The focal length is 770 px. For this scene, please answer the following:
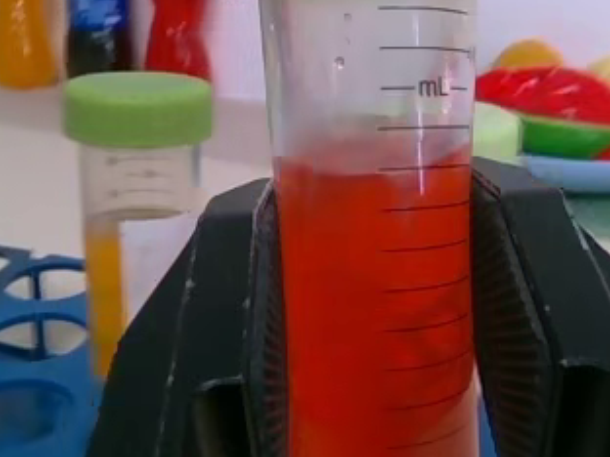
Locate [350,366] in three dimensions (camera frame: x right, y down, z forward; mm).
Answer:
(6, 16, 92)

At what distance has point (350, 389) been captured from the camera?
0.093m

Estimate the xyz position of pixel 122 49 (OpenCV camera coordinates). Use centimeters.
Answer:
(-17.7, -17.5, 74.4)

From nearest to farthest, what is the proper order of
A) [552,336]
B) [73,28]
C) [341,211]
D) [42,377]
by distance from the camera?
[552,336], [341,211], [42,377], [73,28]

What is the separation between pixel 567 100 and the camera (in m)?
0.518

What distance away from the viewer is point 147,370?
6.7cm

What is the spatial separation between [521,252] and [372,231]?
0.017m

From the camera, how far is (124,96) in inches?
6.80

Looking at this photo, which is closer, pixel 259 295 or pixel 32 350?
pixel 259 295

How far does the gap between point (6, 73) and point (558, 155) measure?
0.558 metres

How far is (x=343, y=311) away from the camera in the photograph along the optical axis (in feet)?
0.298

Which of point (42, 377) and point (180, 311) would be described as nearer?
point (180, 311)

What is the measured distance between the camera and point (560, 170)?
46.6 cm

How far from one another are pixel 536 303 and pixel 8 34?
0.785 metres

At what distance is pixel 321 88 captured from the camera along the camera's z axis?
0.086 meters

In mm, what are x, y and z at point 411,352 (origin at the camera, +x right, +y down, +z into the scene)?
(13, 14, 92)

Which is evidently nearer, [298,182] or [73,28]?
[298,182]

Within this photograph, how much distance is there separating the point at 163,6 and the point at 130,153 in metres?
0.567

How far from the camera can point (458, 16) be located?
0.086 metres

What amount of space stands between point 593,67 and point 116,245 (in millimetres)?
475

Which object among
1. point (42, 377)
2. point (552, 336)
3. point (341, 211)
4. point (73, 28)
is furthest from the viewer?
point (73, 28)

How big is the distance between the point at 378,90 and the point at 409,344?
0.030 metres

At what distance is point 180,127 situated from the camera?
174 mm
